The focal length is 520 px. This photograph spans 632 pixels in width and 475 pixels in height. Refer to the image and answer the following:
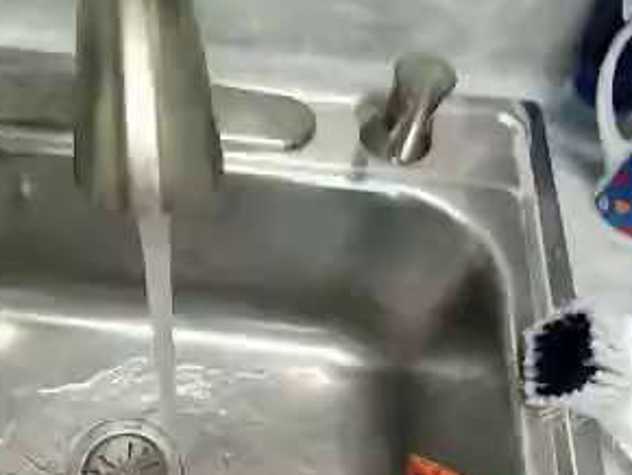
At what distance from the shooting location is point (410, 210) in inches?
16.59

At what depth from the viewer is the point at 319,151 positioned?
0.43 meters

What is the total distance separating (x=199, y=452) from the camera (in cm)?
48.7

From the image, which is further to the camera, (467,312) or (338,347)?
(338,347)

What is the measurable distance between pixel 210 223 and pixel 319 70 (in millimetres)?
153

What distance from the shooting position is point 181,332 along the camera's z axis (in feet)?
1.74

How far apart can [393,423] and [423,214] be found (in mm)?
201

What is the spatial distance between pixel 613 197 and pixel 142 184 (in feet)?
1.21

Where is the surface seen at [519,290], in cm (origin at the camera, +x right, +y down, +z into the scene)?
(13.3, 4.0, 38.8)

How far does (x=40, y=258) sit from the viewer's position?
46.9 cm

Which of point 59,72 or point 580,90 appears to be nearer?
point 59,72

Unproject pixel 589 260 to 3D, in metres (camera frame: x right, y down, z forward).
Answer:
(0.187, 0.021, 0.421)

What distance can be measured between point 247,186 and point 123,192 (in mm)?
242

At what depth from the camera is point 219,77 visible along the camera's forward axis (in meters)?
0.45

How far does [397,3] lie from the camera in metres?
0.46

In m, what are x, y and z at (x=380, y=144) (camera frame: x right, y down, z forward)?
(0.044, -0.065, 0.435)

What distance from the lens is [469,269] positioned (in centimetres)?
41.2

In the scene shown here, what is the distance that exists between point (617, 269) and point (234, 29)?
33.6 centimetres

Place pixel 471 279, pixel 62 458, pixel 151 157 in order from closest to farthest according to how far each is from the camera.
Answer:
1. pixel 151 157
2. pixel 471 279
3. pixel 62 458

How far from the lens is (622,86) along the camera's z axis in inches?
16.97

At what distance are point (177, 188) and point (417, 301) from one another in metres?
0.32

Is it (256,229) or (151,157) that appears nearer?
(151,157)

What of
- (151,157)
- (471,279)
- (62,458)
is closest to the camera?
(151,157)
